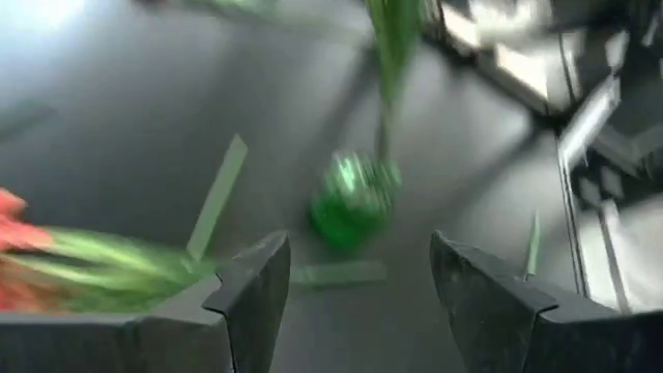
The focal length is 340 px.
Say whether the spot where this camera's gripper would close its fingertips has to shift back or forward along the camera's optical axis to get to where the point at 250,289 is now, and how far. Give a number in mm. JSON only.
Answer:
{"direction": "back", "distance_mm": 42}

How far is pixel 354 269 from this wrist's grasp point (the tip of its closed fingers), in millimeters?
187

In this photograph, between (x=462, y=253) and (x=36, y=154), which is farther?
(x=36, y=154)

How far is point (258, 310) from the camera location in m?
0.073

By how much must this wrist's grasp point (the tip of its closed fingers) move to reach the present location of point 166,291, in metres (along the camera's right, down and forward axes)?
(-0.121, 0.049, 0.111)

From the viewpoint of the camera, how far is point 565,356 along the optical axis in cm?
5.3

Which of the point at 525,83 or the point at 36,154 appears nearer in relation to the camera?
the point at 36,154

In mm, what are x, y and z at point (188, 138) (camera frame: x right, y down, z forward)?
(-126, -44, 291)

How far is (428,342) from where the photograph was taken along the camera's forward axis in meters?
0.281

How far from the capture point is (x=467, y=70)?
23.31 inches

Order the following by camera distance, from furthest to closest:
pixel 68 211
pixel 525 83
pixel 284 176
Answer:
pixel 525 83
pixel 284 176
pixel 68 211

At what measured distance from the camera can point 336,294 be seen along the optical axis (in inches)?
10.63

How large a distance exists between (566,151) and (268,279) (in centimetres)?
64.0

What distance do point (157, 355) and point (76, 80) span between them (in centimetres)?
32.7

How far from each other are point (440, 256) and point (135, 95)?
11.84 inches

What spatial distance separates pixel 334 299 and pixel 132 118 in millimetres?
225

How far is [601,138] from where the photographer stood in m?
0.637

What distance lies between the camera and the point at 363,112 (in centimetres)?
41.0

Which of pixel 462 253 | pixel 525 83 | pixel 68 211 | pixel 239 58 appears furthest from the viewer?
pixel 525 83

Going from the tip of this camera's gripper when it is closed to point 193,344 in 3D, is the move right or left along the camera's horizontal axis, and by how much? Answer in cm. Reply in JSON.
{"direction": "left", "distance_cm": 2.9}

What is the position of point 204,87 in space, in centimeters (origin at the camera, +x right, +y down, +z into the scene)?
(-12.7, -10.0, 32.9)

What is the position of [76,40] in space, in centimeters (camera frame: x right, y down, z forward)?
(-23.0, -13.3, 29.7)

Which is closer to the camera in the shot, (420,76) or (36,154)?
(36,154)

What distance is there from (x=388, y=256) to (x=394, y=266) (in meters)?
0.010

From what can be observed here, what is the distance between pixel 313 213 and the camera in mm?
294

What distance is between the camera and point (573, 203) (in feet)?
1.639

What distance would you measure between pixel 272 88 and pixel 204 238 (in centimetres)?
19.1
